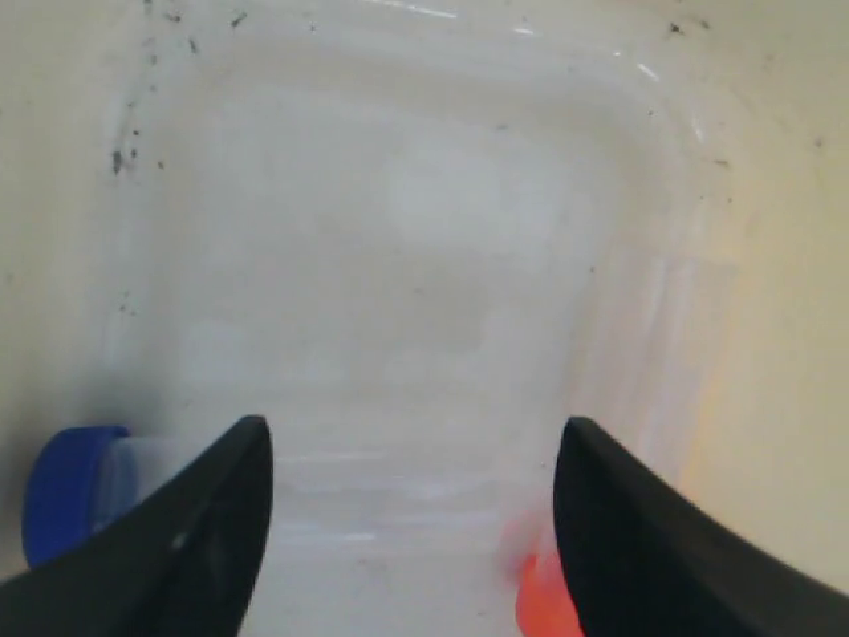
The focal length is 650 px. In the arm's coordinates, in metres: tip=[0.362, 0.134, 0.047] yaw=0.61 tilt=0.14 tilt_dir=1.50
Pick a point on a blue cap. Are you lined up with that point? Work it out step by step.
Blue cap: pixel (63, 478)
Spot straight below the gripper: (402, 374)
Error right in the image ≈ -0.072 m
Error up in the image ≈ -0.013 m
Image right, in the arm's axes = (cos(yaw), sin(yaw)) = (cos(0.61), sin(0.61)) = (0.820, 0.573)
Image up, in the arm's axes = (-sin(yaw), cos(yaw)) = (-0.573, 0.820)
Move = error right × image right + error up × image up = -0.072 × (0.820, 0.573) + (-0.013) × (-0.573, 0.820) = (-0.052, -0.052) m
Target = tip + move = (0.362, 0.134) + (-0.052, -0.052) = (0.310, 0.082) m
Distance to move = √((-0.052)² + (-0.052)²) = 0.074 m
Lined up (within 0.02 m)? 0.074 ≥ 0.02, so no
